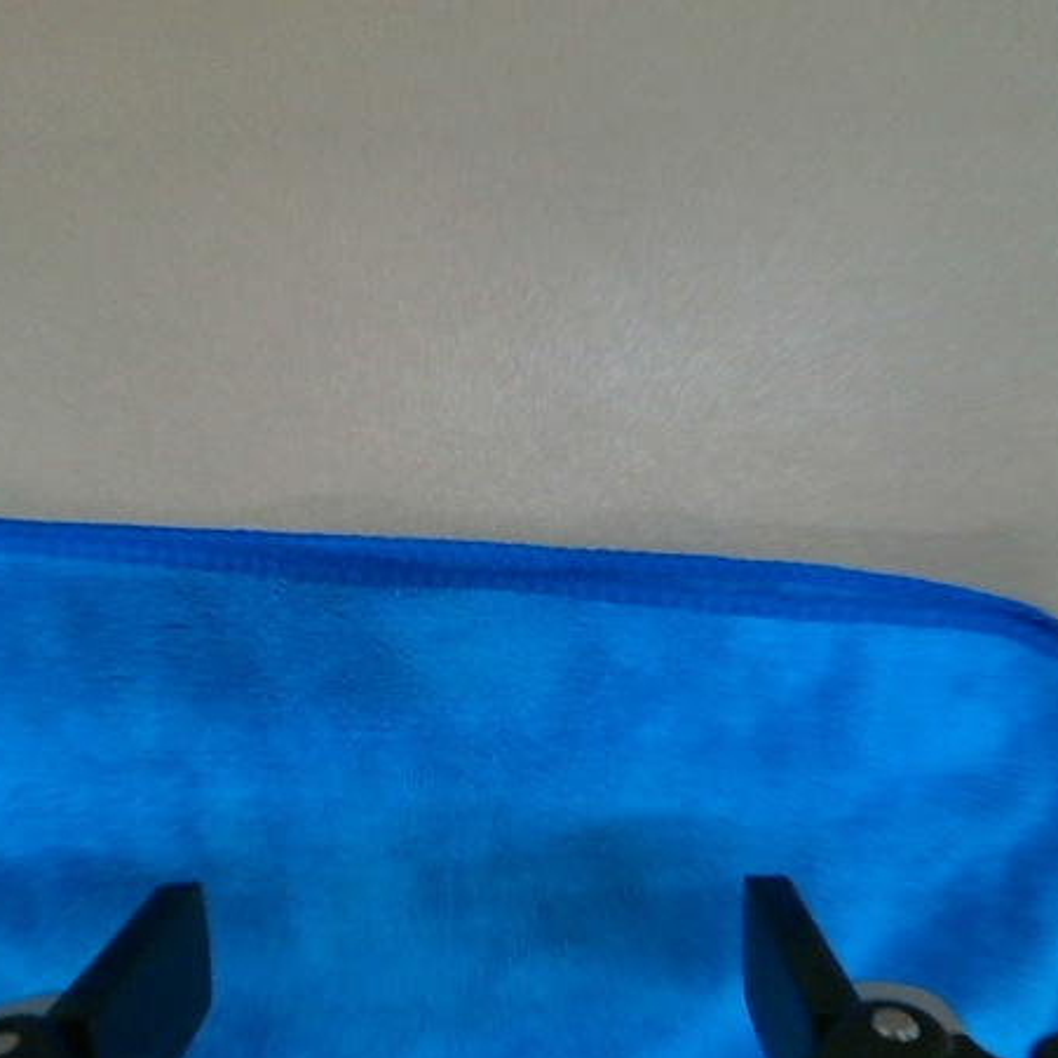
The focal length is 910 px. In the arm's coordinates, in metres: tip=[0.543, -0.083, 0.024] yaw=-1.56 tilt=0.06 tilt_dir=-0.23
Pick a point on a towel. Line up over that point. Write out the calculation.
Towel: at (470, 787)
Spot straight below the gripper: (481, 850)
Gap right in the picture ≈ -0.002 m
Gap up in the picture ≈ 0.014 m
Picture right, in the arm's axes = (cos(yaw), sin(yaw)) = (cos(-1.56), sin(-1.56)) = (0.011, -1.000)
Picture up, in the arm's axes = (-sin(yaw), cos(yaw)) = (1.000, 0.011)
Move = gap right × picture right + gap up × picture up = -0.002 × (0.011, -1.000) + 0.014 × (1.000, 0.011) = (0.014, 0.002) m
Goal = tip + move = (0.543, -0.083) + (0.014, 0.002) = (0.557, -0.081) m
Length of the move = √(0.014² + 0.002²) = 0.014 m
Lined up before the move (within 0.02 m)? 0.014 < 0.02, so yes
